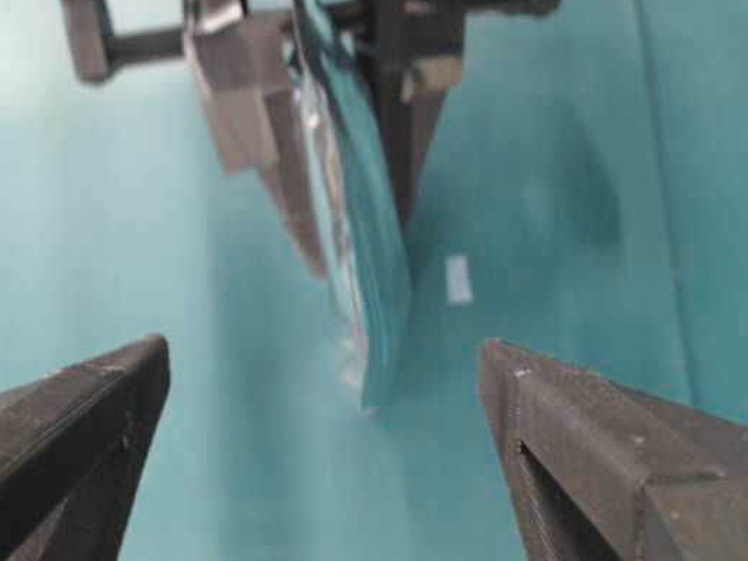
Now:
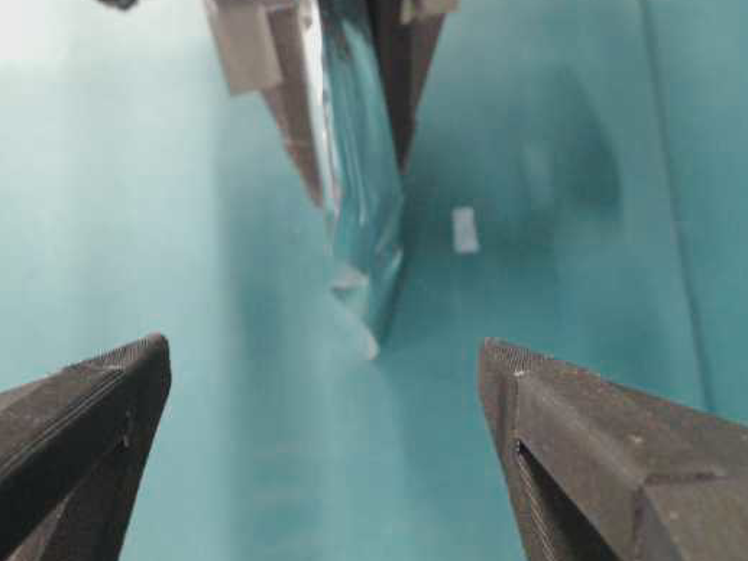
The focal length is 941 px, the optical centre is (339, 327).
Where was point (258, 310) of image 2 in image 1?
[255, 365]
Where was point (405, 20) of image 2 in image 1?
[407, 97]
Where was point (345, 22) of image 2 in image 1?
[344, 103]
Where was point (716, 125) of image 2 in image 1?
[728, 168]
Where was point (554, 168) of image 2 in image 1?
[559, 215]
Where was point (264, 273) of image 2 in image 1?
[261, 327]
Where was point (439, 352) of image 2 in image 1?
[439, 408]
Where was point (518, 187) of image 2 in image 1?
[522, 235]
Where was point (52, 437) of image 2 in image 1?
on the gripper
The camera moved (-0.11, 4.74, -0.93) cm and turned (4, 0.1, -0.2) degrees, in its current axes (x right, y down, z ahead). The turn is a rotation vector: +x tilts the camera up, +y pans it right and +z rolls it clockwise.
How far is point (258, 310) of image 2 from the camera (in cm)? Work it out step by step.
In image 1: (255, 365)
Lens distortion: small
Corrected for the turn = (255, 365) rotated by (-4, -0.1, 0.2) degrees = (253, 431)
Shift in y = 431 - 310 = 121 px
Pixels from centre = 431 - 327 = 104 px
Depth = (focal length · move down - pixels from centre · move ahead) / shift = (941 · 4.74 - 104 · (-0.93)) / 121 = (4460.34 - (-96.72)) / 121 = 4557.06 / 121 = 37.7 cm
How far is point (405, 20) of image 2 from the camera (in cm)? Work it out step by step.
In image 1: (407, 97)
Lens distortion: small
Corrected for the turn = (407, 97) rotated by (-4, -0.1, 0.2) degrees = (405, 166)
Shift in y = 166 - 20 = 146 px
Pixels from centre = 166 - 327 = -161 px
Depth = (focal length · move down - pixels from centre · move ahead) / shift = (941 · 4.74 - (-161) · (-0.93)) / 146 = (4460.34 - 149.73) / 146 = 4310.61 / 146 = 29.5 cm
